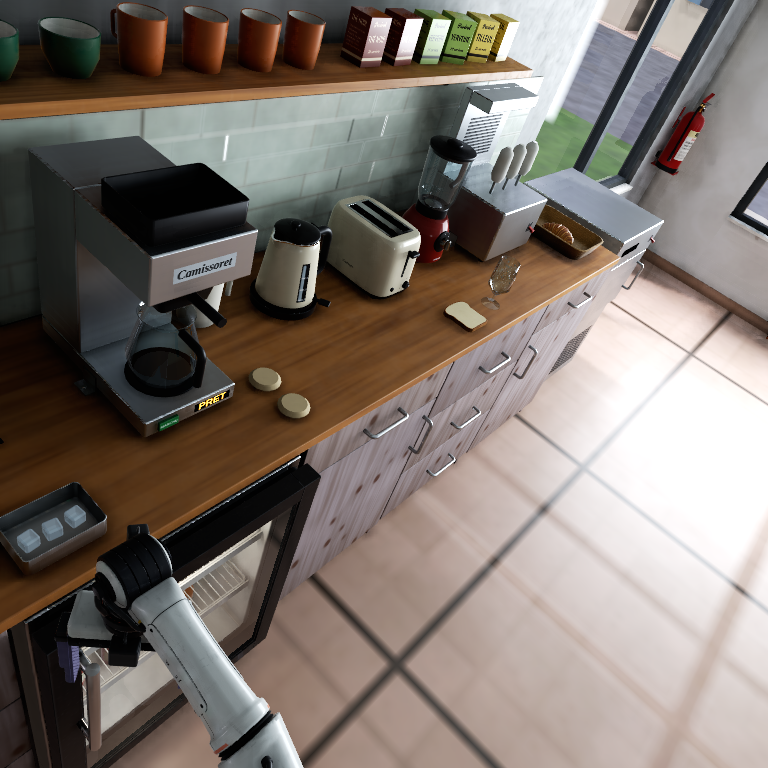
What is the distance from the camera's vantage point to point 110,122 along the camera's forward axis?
128.7 centimetres

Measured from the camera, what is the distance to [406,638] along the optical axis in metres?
2.131

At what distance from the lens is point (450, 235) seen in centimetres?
223.7

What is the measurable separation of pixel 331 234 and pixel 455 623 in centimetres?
138.7

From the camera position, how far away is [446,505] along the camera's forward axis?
2600 mm

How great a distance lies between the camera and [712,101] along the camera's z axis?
4323 millimetres

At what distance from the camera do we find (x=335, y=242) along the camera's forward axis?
1.863 m

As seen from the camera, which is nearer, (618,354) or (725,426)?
(725,426)

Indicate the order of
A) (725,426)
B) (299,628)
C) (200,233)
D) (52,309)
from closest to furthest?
(200,233)
(52,309)
(299,628)
(725,426)

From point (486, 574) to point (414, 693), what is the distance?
55.7 centimetres

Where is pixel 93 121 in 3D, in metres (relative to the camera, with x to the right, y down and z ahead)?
(-0.570, -0.515, 1.259)

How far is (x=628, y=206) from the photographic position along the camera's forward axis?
9.681 ft

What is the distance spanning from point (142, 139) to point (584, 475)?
2382 mm

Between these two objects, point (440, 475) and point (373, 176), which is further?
point (440, 475)

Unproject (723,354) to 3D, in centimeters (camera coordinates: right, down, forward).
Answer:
(222.8, -19.4, 421.3)

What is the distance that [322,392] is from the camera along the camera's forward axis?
1.521m

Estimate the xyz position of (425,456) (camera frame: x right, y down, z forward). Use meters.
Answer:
(0.145, 0.254, 2.246)

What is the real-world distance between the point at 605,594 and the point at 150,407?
1964 millimetres

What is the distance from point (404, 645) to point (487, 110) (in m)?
1.728

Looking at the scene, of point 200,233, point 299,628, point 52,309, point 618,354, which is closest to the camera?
point 200,233

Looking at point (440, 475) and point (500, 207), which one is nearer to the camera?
point (500, 207)

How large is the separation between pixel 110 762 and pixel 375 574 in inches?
39.20

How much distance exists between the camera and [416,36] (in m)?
1.585
